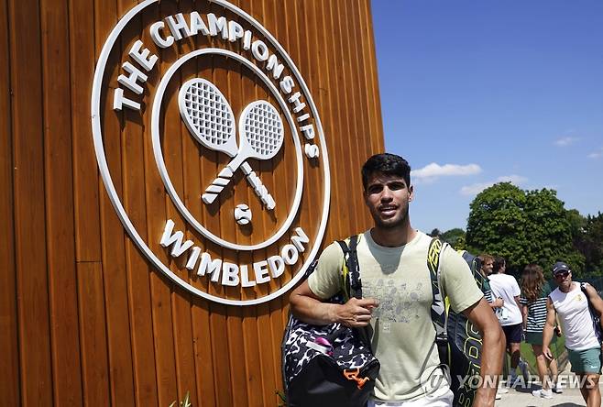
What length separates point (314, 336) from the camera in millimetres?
2264

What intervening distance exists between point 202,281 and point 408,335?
1.81m

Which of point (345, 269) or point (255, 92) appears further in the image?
point (255, 92)

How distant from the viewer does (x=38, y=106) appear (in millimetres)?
2996

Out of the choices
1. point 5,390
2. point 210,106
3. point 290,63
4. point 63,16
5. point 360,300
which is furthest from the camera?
point 290,63

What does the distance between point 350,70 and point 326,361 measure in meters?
3.88

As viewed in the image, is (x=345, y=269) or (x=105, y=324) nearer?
(x=345, y=269)

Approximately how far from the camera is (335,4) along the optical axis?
5.45 metres

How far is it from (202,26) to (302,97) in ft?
3.86

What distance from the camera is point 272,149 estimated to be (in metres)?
4.35

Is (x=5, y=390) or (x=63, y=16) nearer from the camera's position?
(x=5, y=390)

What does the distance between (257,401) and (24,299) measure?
71.6 inches

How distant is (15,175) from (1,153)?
12 centimetres

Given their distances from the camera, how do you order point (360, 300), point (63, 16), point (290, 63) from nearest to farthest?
1. point (360, 300)
2. point (63, 16)
3. point (290, 63)

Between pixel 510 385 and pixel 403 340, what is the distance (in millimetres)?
5659

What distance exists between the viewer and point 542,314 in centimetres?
700

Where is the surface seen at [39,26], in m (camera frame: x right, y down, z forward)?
(-1.38, -0.93, 3.06)

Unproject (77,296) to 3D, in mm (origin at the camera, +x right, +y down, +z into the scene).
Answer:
(-1165, 484, 3023)

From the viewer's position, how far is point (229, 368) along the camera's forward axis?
3822 mm

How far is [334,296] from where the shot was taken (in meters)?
2.38

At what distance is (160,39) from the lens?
363cm

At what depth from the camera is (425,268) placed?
2.20 meters

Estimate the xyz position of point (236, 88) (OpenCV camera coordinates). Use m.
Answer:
(-0.47, -0.83, 4.19)
